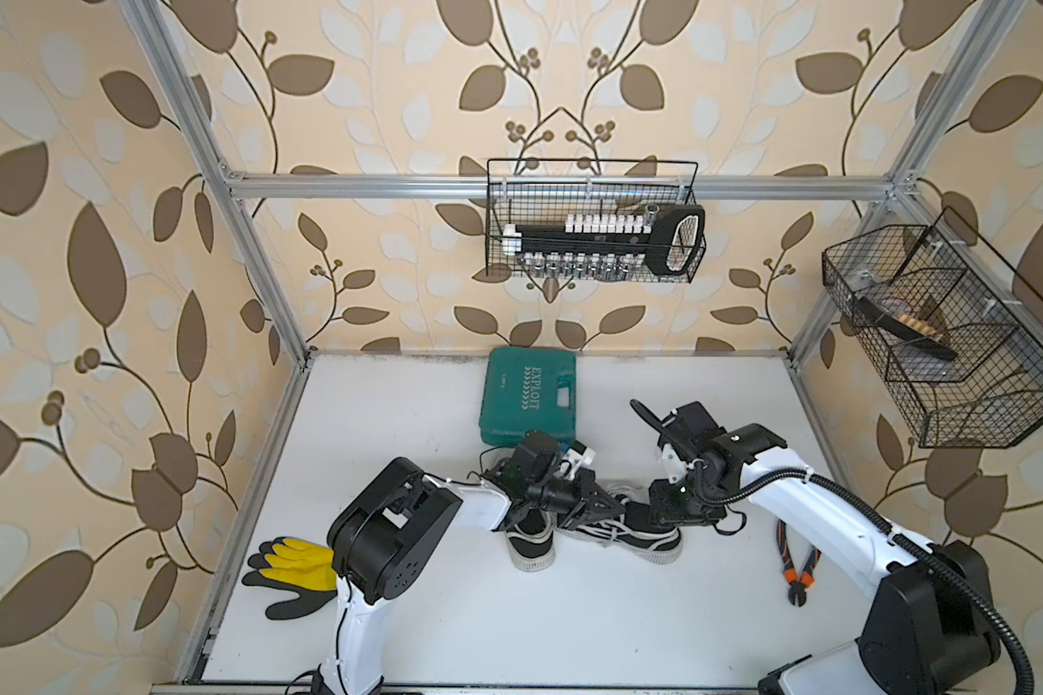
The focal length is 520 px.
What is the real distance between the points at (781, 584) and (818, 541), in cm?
43.0
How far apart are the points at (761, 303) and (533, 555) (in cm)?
75.7
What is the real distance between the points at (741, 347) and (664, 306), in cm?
24.3
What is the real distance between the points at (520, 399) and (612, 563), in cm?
37.2
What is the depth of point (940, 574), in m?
0.427
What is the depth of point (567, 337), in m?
1.237
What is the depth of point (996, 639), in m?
0.452
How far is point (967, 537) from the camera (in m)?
0.807
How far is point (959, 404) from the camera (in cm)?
61.7
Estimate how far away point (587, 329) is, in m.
1.219
